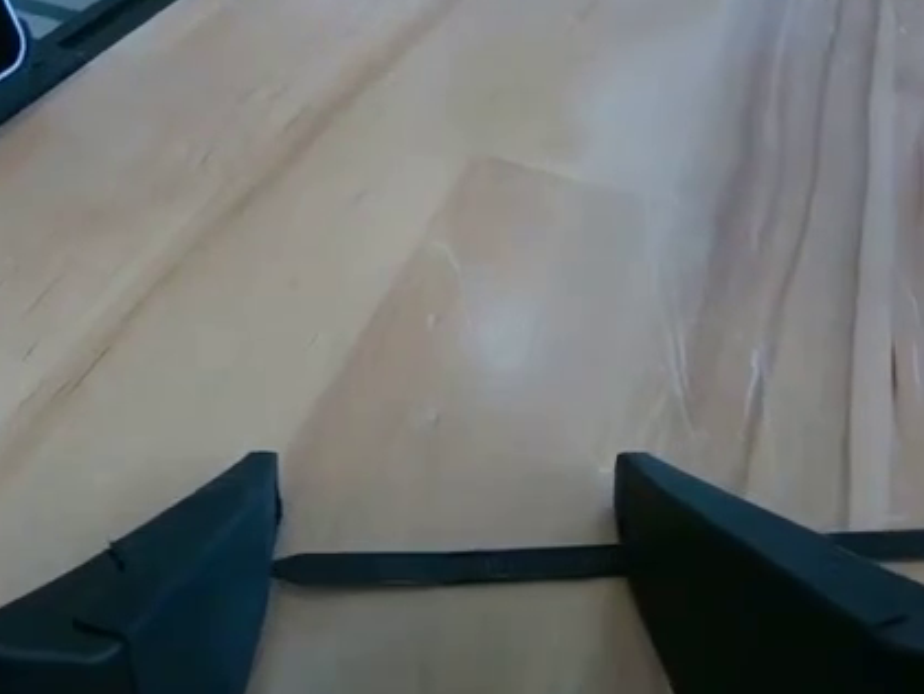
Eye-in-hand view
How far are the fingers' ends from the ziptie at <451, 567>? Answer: 1.3 cm
